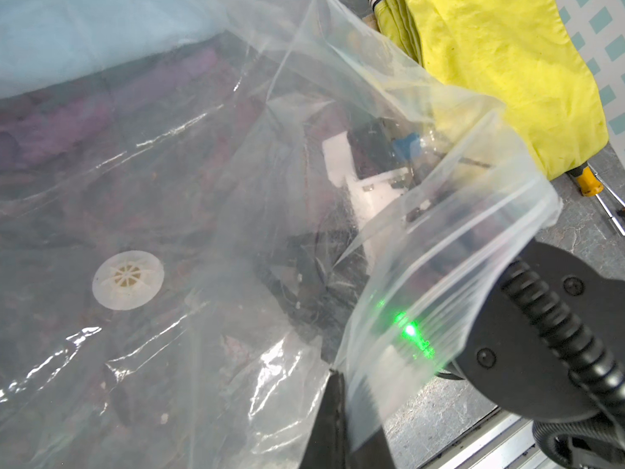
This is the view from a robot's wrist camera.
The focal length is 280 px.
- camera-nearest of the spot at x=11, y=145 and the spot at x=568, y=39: The spot at x=11, y=145.
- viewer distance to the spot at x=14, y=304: 277 mm.
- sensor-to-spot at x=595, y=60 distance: 504 mm.
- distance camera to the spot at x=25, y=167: 286 mm.
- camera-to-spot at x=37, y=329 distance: 275 mm.
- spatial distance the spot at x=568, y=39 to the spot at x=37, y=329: 655 mm.
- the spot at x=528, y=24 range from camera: 337 mm.
